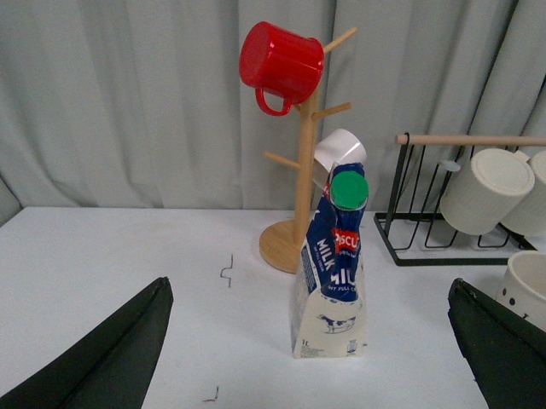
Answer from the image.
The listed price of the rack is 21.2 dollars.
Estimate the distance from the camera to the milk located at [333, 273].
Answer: Close to 25.8 cm.
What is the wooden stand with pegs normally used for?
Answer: It is normally used for hanging mugs or cups.
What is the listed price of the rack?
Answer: The listed price of the rack is 21.2 dollars.
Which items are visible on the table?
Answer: Carton, wooden stand, mugs, black wire rack
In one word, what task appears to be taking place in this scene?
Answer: Organizing
